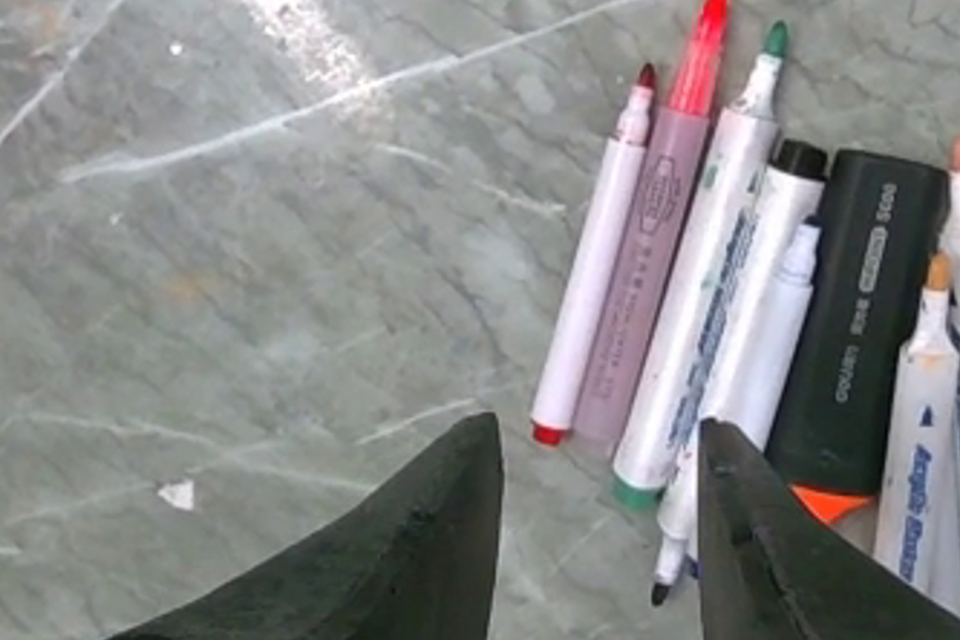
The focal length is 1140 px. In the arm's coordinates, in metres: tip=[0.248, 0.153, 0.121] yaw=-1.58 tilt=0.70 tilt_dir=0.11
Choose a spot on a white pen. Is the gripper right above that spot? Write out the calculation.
White pen: pixel (621, 165)
Where the gripper would land: (660, 304)
Offset right in the image ≈ -0.009 m
Offset up in the image ≈ 0.030 m
Image right, in the arm's axes = (cos(yaw), sin(yaw)) = (cos(-1.58), sin(-1.58)) = (-0.009, -1.000)
Image up, in the arm's axes = (-sin(yaw), cos(yaw)) = (1.000, -0.009)
Move = offset right × image right + offset up × image up = -0.009 × (-0.009, -1.000) + 0.030 × (1.000, -0.009) = (0.030, 0.009) m
Goal = tip + move = (0.248, 0.153) + (0.030, 0.009) = (0.278, 0.162) m
Length of the move = √(0.030² + 0.009²) = 0.031 m
Lined up (within 0.02 m)? 0.031 ≥ 0.02, so no
